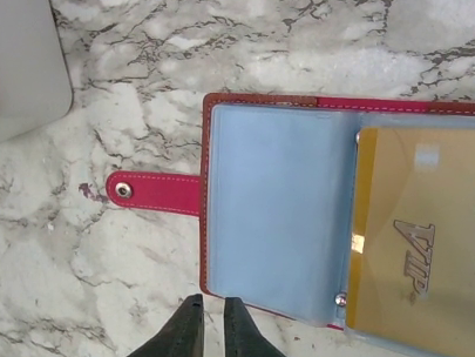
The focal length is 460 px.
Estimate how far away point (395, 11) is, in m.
0.176
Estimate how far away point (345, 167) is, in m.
0.189
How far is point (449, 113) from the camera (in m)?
0.172
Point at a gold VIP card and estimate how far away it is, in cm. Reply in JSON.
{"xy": [435, 189], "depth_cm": 16.7}
